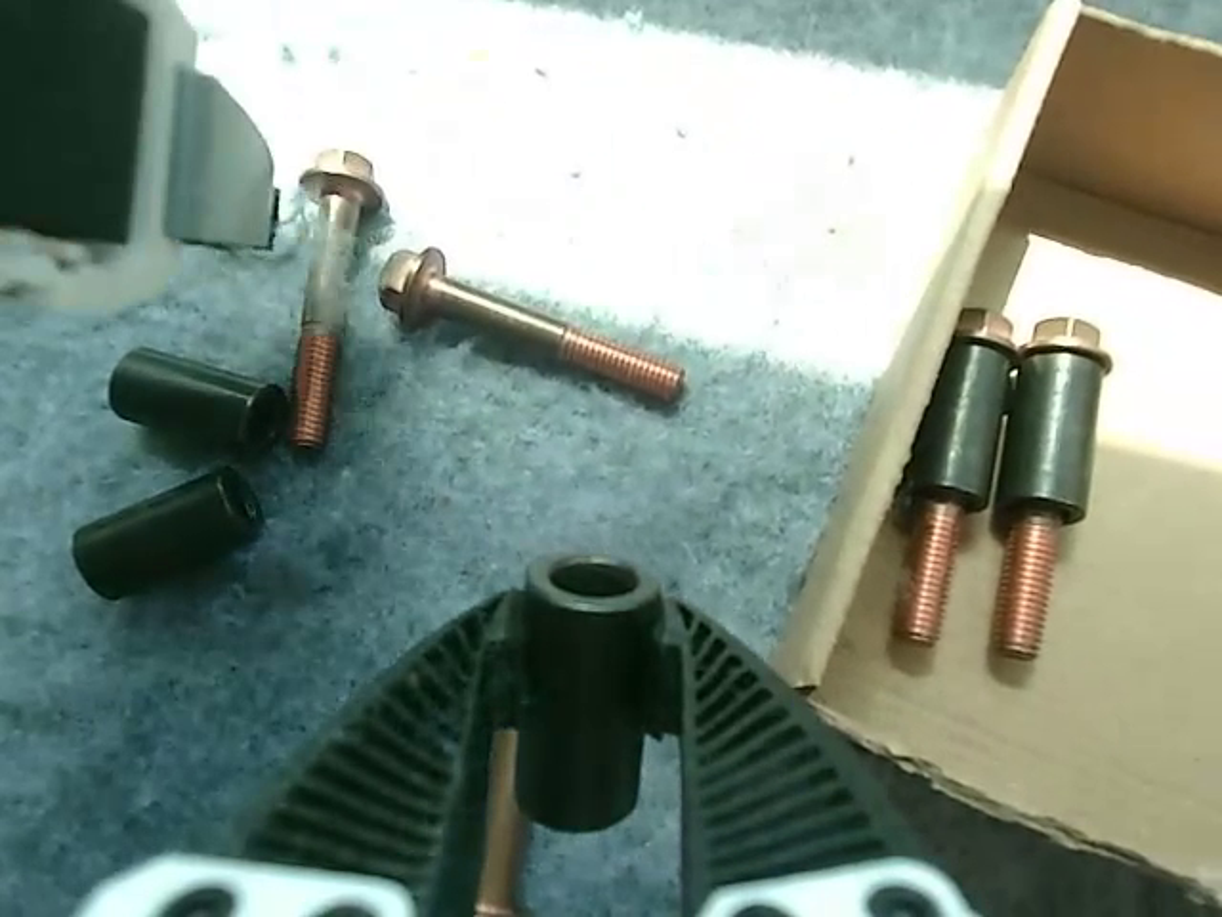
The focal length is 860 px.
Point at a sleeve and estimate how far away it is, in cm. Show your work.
Position in the image: (577, 717)
Edge pixels: (586, 832), (596, 557)
Span in the image = √((596 − 586)² + (832 − 557)²) = 275 px
Actual span ≈ 3.7 cm
Distance = focal length × actual span / span in the image = 860 × 3.7 / 275 = 11.6 cm
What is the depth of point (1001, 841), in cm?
17.4
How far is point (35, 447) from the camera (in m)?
0.206
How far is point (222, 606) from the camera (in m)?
0.193
